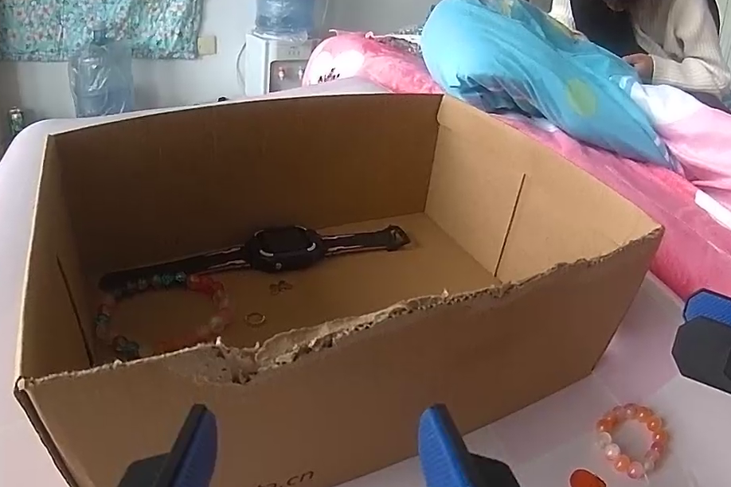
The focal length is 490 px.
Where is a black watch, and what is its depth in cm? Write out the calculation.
Location: (287, 248)
Edges: (105, 274), (405, 231)
Apparent size = √((405 − 105)² + (274 − 231)²) = 303 px
True size ≈ 23.1 cm
Depth = focal length × true size / apparent size = 490 × 23.1 / 303 = 37.4 cm
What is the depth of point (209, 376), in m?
0.138
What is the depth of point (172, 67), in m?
1.950
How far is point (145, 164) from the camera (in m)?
0.301
